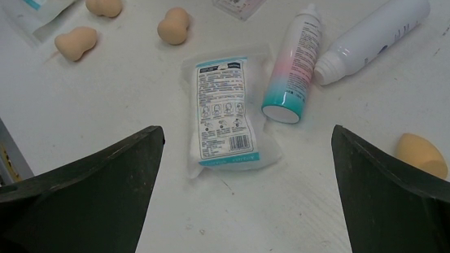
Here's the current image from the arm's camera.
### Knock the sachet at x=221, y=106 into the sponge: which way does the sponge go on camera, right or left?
Right

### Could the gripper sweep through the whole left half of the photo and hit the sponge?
No

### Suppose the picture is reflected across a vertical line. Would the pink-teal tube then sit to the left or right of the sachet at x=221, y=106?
Left

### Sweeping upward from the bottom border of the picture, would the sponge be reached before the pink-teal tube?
Yes

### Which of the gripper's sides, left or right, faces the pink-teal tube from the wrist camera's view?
Right

